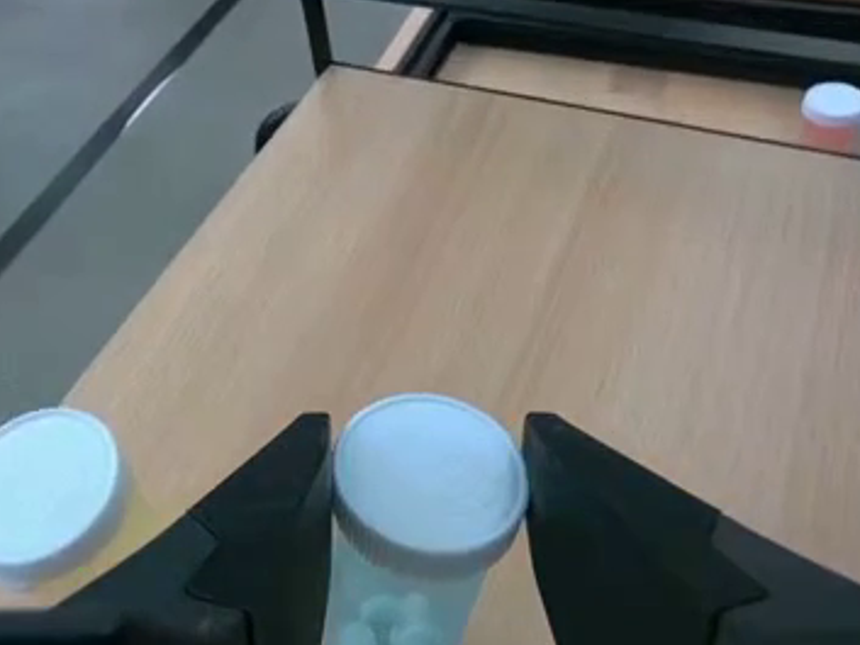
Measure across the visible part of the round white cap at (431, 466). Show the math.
Real size ≈ 2.4 cm
Endpoints: (431, 395), (431, 575)
Size in pixels = 575 - 395 = 180 px
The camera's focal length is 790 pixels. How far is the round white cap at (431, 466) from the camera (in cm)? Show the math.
Distance = focal length · real size / size in pixels = 790 · 2.4 / 180 = 10.5 cm
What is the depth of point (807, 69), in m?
0.455
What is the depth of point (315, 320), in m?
0.210
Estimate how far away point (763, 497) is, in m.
0.165
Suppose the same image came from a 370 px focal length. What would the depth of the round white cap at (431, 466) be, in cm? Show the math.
Distance = focal length · real size / size in pixels = 370 · 2.4 / 180 = 4.9 cm
